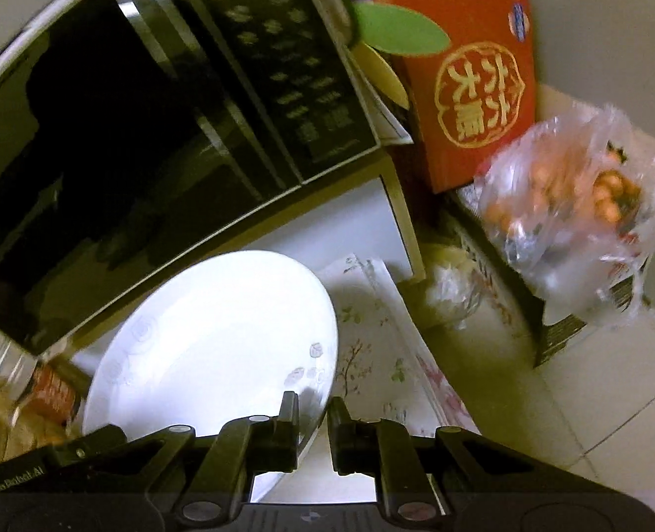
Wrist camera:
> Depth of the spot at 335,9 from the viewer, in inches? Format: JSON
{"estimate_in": 10.2}
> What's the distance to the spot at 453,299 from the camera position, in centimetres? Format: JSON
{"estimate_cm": 58.6}
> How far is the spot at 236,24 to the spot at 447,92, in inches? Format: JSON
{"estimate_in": 12.3}
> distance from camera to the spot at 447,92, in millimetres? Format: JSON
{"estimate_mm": 425}
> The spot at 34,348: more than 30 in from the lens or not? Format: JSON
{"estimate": false}
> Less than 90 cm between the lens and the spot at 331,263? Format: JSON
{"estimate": true}
